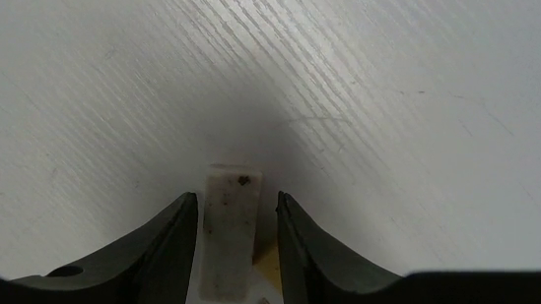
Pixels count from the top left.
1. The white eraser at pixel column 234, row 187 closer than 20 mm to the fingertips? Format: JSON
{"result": true}
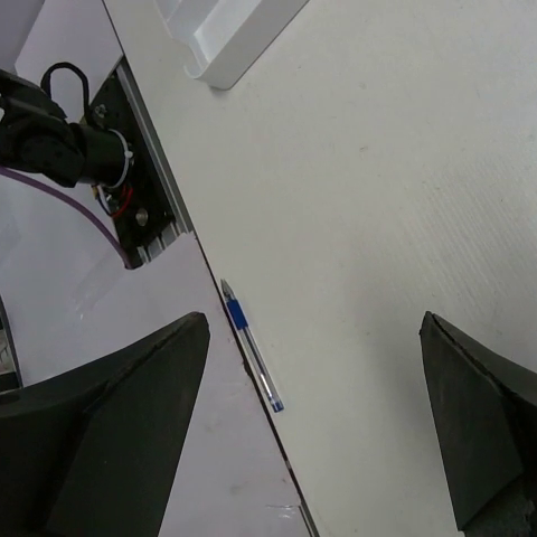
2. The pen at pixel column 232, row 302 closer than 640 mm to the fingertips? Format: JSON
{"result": true}
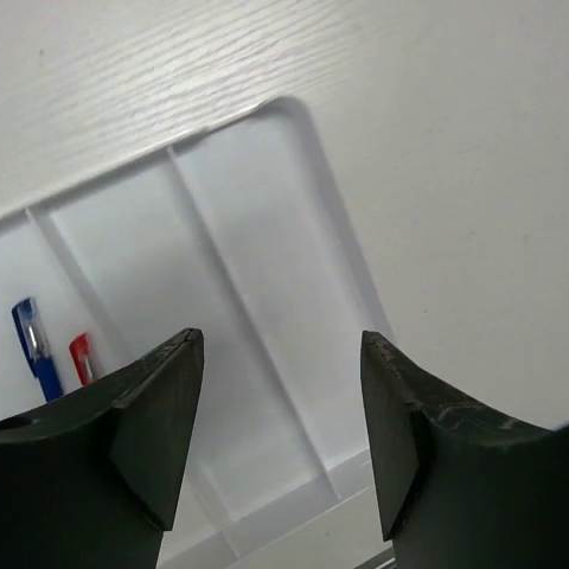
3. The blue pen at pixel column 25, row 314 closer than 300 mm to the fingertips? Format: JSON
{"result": true}
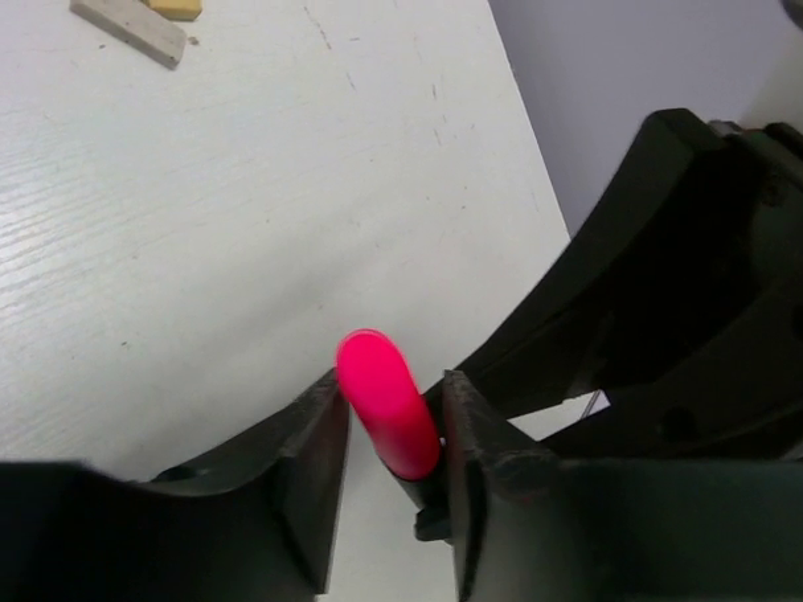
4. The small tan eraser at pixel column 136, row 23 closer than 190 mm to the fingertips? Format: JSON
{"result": false}
